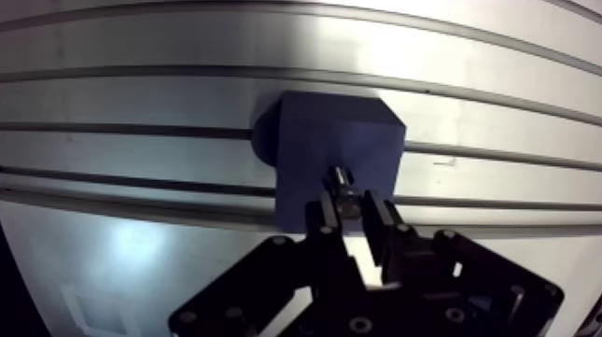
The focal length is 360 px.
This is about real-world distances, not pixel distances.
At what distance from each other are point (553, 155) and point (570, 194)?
0.063 meters

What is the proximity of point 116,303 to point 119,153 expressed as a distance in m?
0.186

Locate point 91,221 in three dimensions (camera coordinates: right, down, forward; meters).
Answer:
(-0.201, 0.051, 0.298)

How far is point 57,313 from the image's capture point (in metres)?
0.358

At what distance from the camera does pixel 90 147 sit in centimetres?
28.0

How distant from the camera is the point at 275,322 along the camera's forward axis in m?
0.354

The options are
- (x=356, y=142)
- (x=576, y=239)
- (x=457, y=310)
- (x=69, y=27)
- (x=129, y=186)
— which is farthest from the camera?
(x=576, y=239)

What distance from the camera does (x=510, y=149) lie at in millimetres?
284

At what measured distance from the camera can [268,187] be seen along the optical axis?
29.9cm

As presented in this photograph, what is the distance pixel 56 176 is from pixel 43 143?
0.037 m

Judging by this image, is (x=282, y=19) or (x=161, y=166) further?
(x=161, y=166)

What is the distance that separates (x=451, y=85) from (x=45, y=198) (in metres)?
0.394

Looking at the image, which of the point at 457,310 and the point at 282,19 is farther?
the point at 282,19

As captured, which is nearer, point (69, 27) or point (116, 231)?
point (69, 27)

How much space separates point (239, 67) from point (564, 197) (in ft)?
1.144

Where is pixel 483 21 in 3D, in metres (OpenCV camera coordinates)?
(0.145, -0.115, 0.239)

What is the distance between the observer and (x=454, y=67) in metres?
0.256

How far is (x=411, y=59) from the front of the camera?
25.4 centimetres

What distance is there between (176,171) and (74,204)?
121mm

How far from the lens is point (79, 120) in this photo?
0.268 metres

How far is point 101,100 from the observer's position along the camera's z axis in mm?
262

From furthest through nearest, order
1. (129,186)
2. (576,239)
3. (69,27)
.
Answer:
(576,239) > (129,186) > (69,27)

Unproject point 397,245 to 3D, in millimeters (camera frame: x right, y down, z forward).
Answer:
(36, 28, 128)
